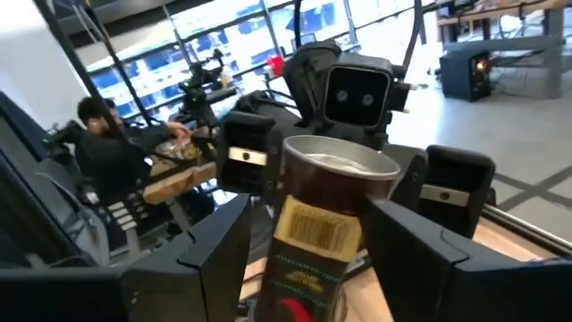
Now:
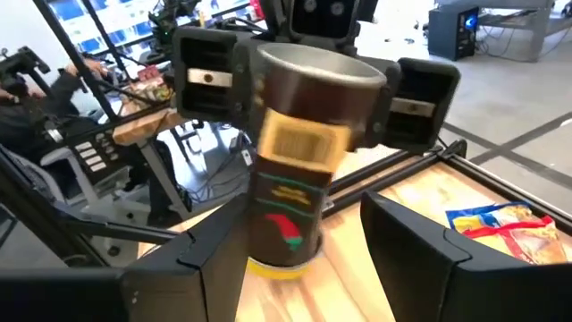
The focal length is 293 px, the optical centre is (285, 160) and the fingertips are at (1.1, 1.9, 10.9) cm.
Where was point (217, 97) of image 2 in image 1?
[252, 173]
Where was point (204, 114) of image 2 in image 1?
[239, 187]
